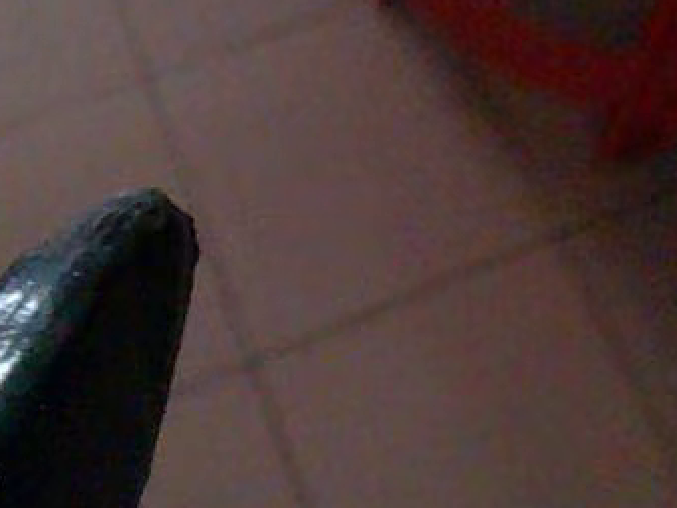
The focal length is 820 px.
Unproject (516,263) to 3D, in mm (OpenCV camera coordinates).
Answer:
(172, 8, 782)

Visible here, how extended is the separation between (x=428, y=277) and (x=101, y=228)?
700mm

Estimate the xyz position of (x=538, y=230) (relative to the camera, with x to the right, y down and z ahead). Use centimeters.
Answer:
(19.7, -2.3, 79.5)

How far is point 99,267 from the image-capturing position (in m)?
0.077

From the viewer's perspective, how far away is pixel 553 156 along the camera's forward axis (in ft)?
2.686

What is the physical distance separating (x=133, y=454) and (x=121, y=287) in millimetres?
18

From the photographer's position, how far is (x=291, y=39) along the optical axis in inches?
33.53

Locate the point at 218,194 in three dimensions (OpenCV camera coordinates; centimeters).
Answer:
(-11.5, -5.8, 80.2)

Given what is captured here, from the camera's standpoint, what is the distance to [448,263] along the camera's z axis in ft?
2.560

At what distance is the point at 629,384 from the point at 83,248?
0.720 meters

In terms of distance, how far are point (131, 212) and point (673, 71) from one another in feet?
2.025

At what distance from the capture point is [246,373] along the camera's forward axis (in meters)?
0.732

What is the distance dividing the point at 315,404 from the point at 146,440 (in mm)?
642

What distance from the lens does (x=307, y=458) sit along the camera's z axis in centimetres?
70.1

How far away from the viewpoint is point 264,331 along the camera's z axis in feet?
2.454

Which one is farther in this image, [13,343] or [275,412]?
[275,412]

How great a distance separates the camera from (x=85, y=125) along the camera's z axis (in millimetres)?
829

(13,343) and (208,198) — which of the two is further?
(208,198)

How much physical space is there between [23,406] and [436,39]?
2.723ft

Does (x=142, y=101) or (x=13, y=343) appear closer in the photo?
(x=13, y=343)

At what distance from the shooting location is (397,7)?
0.860m
